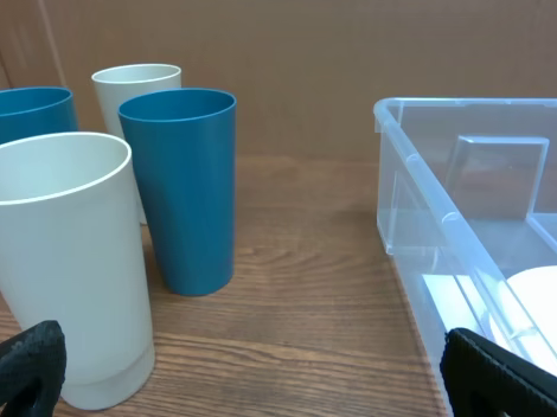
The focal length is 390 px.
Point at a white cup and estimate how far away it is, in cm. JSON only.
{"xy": [46, 216], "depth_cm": 17.3}
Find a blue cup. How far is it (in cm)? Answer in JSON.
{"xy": [178, 121], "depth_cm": 25.5}
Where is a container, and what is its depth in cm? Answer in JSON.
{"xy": [507, 196], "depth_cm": 42.0}
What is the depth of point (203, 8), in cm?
53.0
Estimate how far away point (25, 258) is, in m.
0.183
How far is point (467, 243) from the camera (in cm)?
16.4
